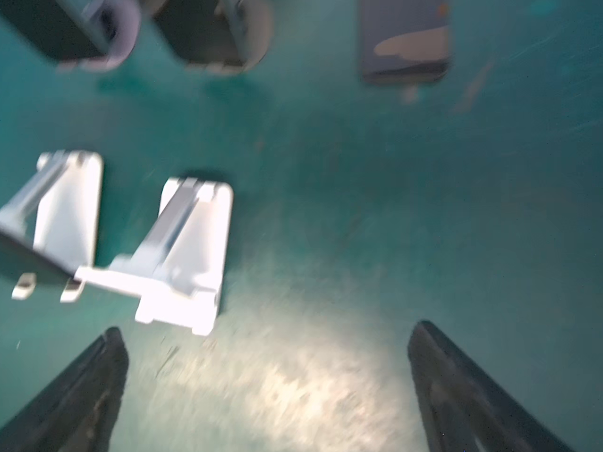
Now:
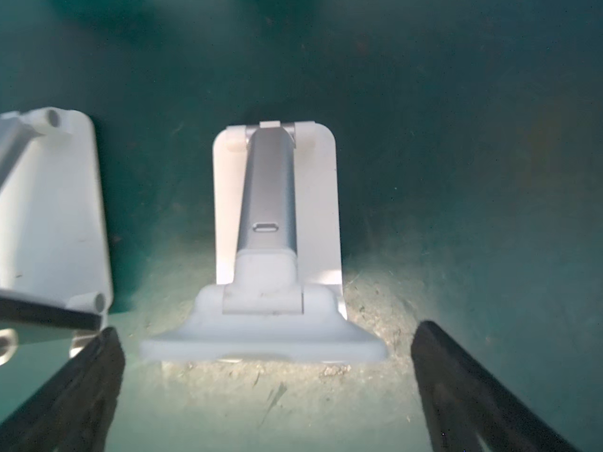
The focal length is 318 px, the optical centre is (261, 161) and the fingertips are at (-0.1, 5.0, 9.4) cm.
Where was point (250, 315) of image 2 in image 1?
[128, 273]
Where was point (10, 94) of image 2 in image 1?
[63, 139]
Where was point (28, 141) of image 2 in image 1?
[65, 170]
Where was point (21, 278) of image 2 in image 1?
[45, 248]
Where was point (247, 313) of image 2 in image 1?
[131, 271]
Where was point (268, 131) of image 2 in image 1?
[187, 186]
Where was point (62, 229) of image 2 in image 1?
[72, 224]
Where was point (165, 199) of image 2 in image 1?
[134, 216]
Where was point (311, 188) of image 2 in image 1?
[213, 223]
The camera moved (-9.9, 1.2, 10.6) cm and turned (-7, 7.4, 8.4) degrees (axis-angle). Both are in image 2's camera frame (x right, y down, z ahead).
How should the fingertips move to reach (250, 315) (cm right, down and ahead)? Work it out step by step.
Match in image 1: (128, 273)
Lens distortion: small
Corrected for the turn = (128, 273) rotated by (7, -7.4, -8.4) degrees = (99, 258)
Parallax in x = 99 - 250 = -151 px
Pixels from centre = 99 - 261 = -162 px
Depth = (focal length · move right - pixels from centre · move ahead) / parallax = (318 · (-9.9) - (-162) · 10.6) / (-151) = (-3148.2 - (-1717.2)) / (-151) = -1431 / (-151) = 9.5 cm
Right of the camera ≈ -0.3 cm
Down from the camera ≈ 4.3 cm
From the fingertips = (right, down, depth) - fingertips = (-0.3, 4.3, 9.5) - (-0.1, 5.0, 9.4) = (-0.2, -0.7, 0.1) cm
Between the fingers? yes
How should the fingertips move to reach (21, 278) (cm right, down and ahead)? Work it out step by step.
Match in image 1: (45, 248)
Lens distortion: small
Corrected for the turn = (45, 248) rotated by (7, -7.4, -8.4) degrees = (2, 249)
Parallax in y = 249 - 278 = -29 px
Pixels from centre = 249 - 161 = 88 px
Depth = (focal length · move down - pixels from centre · move ahead) / parallax = (318 · 1.2 - 88 · 10.6) / (-29) = (381.6 - 932.8) / (-29) = -551.2 / (-29) = 19.0 cm
Right of the camera ≈ -14.4 cm
Down from the camera ≈ 6.6 cm
From the fingertips = (right, down, depth) - fingertips = (-14.4, 6.6, 19.0) - (-0.1, 5.0, 9.4) = (-14.3, 1.6, 9.6) cm
Between the fingers? no
